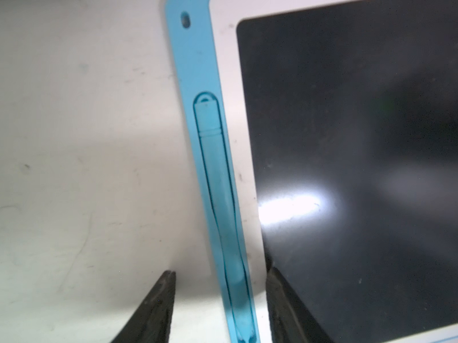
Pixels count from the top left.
Projected onto the approach axis, the distance from the fingertips to the turquoise stylus @ (212, 142) comes to 1.2 cm.
To line the gripper up with the turquoise stylus @ (212, 142), it needs to move 0.4 cm left.
From the hand camera's perspective, the turquoise stylus @ (212, 142) is offset from the gripper centerline by 6.2 cm up.
